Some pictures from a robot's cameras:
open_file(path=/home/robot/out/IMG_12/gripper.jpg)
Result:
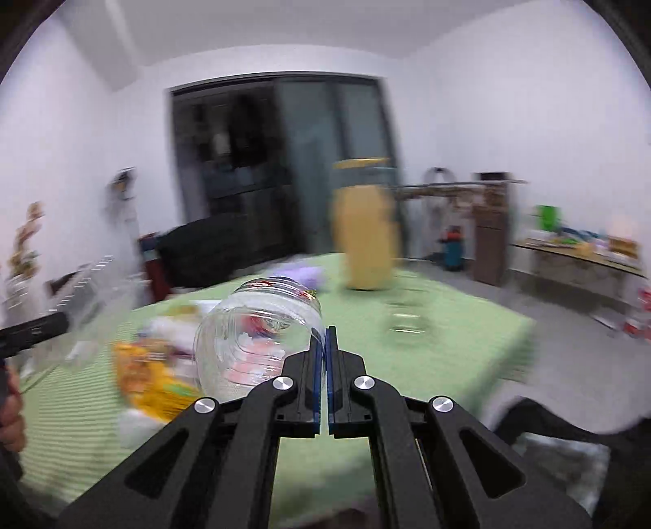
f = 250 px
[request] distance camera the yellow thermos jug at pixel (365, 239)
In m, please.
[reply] 0.57m
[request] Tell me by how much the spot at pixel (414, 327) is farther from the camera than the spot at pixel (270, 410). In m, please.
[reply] 0.33m
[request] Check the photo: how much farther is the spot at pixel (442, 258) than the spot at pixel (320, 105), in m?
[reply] 0.53m
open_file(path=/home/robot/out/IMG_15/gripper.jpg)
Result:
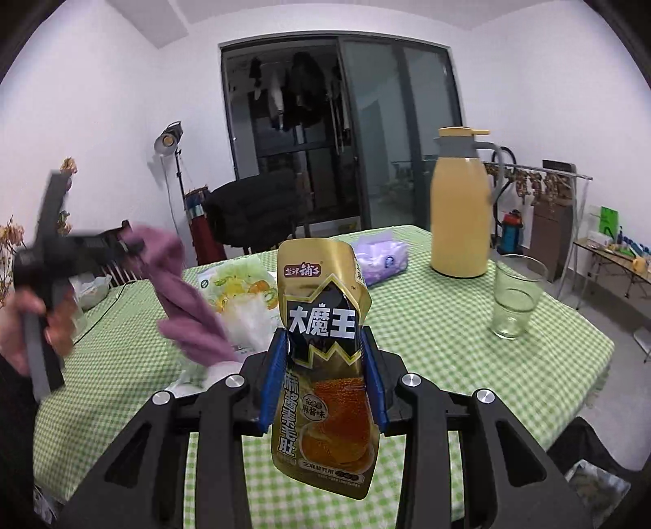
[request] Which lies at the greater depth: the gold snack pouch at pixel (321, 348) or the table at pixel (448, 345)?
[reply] the table
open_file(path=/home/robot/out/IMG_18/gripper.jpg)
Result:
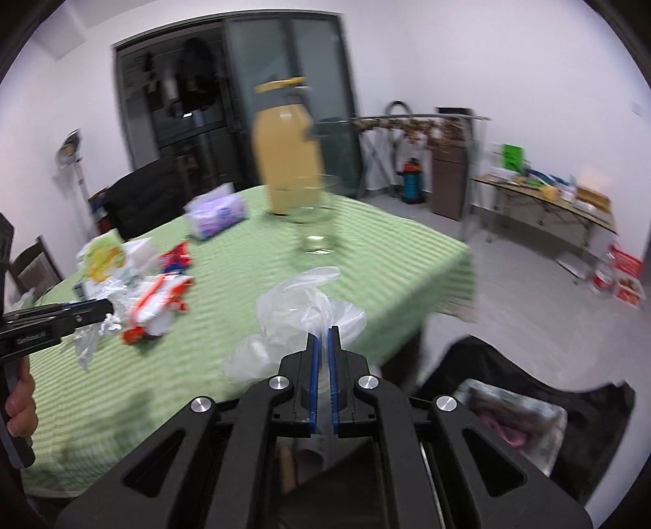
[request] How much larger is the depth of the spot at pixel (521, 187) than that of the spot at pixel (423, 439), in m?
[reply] 1.21m
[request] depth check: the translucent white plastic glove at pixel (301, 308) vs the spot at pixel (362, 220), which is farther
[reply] the spot at pixel (362, 220)
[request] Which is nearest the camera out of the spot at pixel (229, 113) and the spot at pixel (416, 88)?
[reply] the spot at pixel (416, 88)
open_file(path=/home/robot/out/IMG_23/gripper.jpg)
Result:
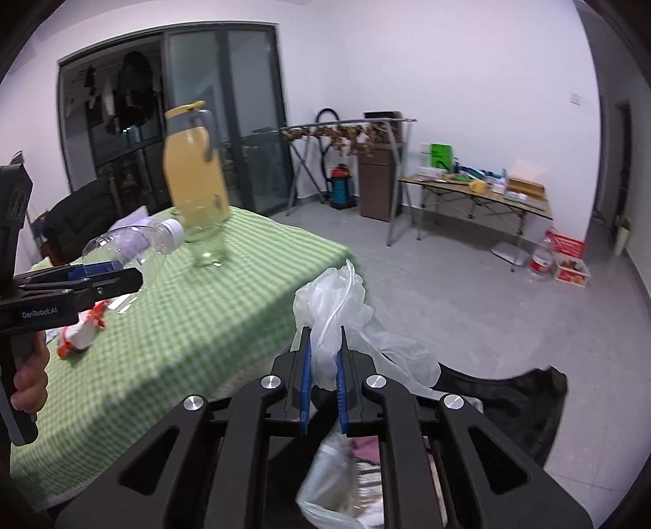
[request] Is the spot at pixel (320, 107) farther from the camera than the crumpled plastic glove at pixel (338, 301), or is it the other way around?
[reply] the spot at pixel (320, 107)
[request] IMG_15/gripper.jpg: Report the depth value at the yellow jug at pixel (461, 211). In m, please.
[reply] 0.43m
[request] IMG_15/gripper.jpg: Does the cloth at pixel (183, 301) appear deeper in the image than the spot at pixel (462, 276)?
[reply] no
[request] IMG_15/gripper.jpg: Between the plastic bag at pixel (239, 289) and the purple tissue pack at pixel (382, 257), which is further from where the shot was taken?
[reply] the purple tissue pack
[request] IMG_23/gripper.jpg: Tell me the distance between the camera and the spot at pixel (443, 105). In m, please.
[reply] 1.58m
